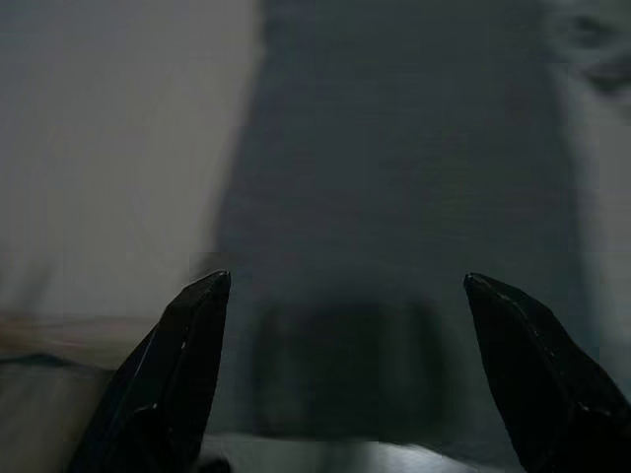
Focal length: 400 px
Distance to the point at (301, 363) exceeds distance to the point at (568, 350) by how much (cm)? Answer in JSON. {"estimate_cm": 10.6}
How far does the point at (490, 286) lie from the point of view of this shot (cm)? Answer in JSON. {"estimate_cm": 10.0}
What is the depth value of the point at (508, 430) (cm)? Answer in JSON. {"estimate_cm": 8.8}
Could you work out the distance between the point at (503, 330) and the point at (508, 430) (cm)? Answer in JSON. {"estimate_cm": 2.2}
